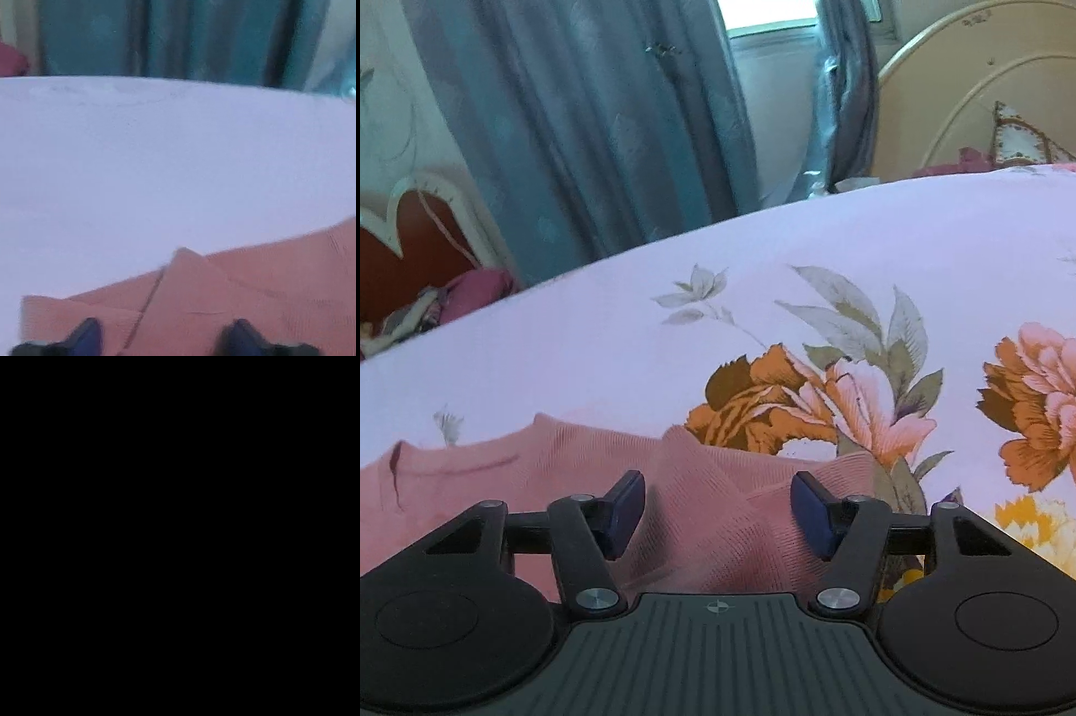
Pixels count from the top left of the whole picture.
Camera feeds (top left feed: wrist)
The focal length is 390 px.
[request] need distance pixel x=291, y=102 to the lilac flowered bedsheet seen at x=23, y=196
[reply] About 271 millimetres.
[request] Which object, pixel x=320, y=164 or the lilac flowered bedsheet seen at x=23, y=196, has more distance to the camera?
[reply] Pixel x=320, y=164 is the farther one.
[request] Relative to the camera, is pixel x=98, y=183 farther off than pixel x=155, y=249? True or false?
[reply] true
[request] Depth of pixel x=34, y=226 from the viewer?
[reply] The camera is 210 millimetres from pixel x=34, y=226.
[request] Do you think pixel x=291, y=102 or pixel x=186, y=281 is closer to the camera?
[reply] Pixel x=186, y=281 is nearer the lens.
